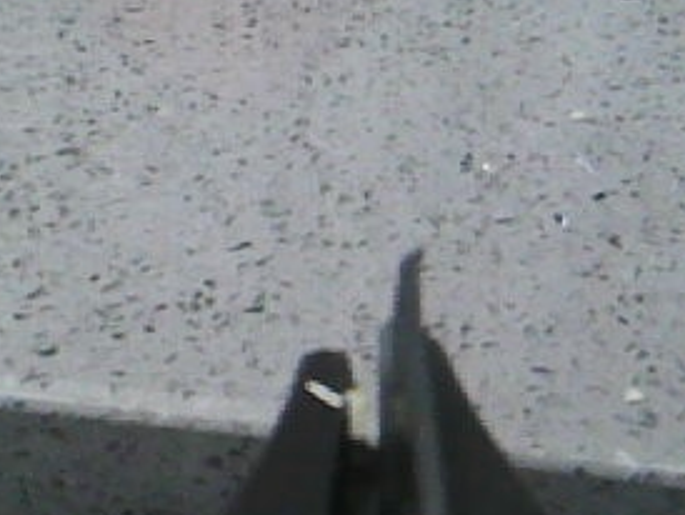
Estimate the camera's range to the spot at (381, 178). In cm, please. 21.4 cm
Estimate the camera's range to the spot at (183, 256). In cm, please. 19.9 cm
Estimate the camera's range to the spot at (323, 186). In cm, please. 21.2 cm
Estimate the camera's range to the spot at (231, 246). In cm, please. 20.1 cm
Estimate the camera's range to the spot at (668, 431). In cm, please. 17.6 cm
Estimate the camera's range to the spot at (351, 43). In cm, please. 24.4 cm
